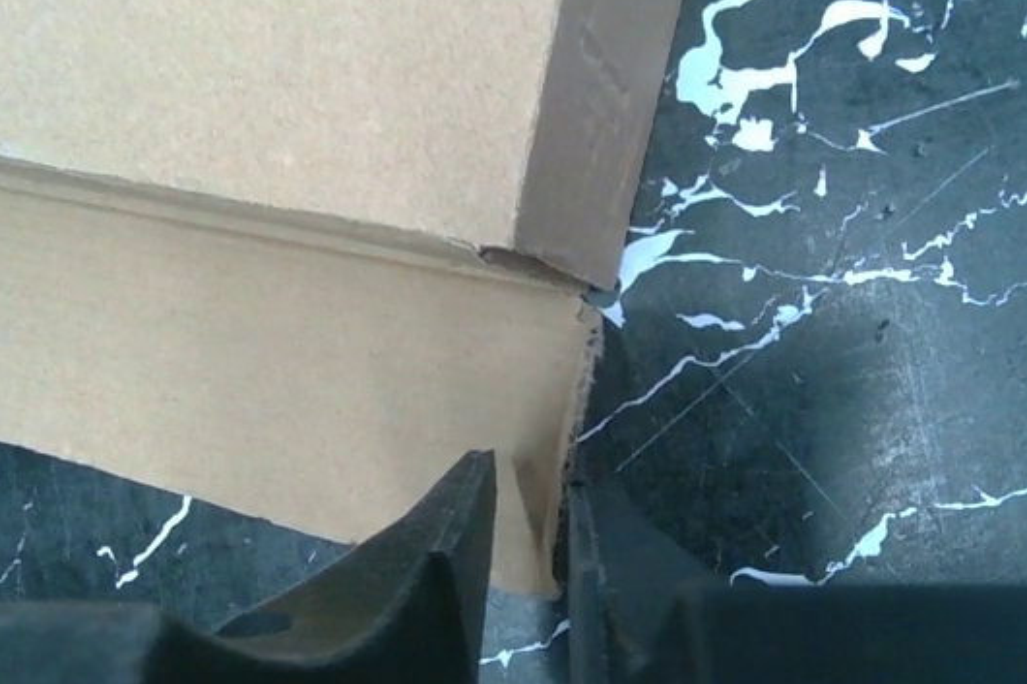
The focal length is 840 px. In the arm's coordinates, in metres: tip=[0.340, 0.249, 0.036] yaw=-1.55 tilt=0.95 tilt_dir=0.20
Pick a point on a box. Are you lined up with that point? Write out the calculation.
Box: pixel (194, 154)
Spot straight below the gripper: (549, 464)
Error right in the image ≈ -0.035 m
Error up in the image ≈ 0.047 m
Image right, in the arm's axes = (cos(yaw), sin(yaw)) = (cos(-1.55), sin(-1.55)) = (0.021, -1.000)
Image up, in the arm's axes = (-sin(yaw), cos(yaw)) = (1.000, 0.021)
Move = error right × image right + error up × image up = -0.035 × (0.021, -1.000) + 0.047 × (1.000, 0.021) = (0.046, 0.036) m
Target = tip + move = (0.340, 0.249) + (0.046, 0.036) = (0.386, 0.285) m
Length of the move = √(0.046² + 0.036²) = 0.058 m
Lined up (within 0.02 m)? 0.058 ≥ 0.02, so no
